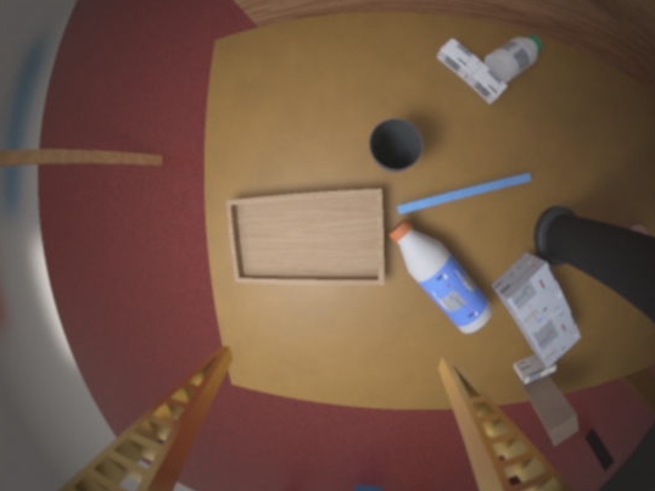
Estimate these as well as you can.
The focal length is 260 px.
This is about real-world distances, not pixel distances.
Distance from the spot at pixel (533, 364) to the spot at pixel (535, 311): 13.9 centimeters
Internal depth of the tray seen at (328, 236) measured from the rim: 1.8 centimeters
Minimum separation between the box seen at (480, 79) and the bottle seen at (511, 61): 0.9 centimeters
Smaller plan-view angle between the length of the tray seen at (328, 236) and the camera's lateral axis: 4°
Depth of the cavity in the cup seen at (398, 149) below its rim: 7.7 centimeters
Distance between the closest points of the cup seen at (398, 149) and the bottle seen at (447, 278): 5.9 centimeters
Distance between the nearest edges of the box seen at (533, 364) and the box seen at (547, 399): 0.9 centimeters
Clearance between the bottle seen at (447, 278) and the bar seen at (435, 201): 0.9 centimeters
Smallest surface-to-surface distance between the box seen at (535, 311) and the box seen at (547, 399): 4.0 centimeters
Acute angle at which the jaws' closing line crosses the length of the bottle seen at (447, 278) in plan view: 43°
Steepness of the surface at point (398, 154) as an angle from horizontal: 0°
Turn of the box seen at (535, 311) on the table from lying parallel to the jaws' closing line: 44°
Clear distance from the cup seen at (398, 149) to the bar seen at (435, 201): 4.3 centimeters
